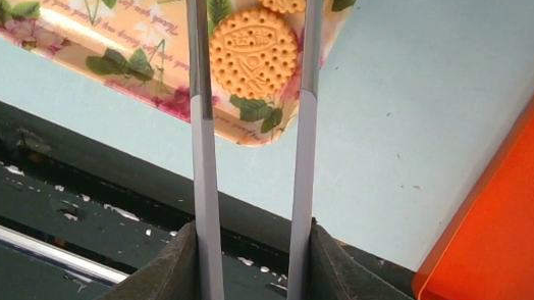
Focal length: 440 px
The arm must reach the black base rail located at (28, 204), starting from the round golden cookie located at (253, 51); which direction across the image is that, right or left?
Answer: left
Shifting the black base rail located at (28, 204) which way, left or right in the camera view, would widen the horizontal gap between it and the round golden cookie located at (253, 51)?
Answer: left
